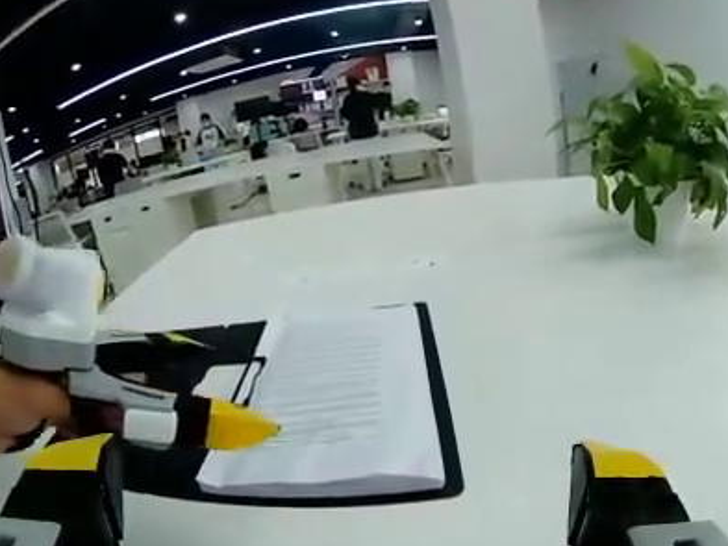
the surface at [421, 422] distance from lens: 0.330 m
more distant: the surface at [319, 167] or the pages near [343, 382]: The surface at [319, 167]
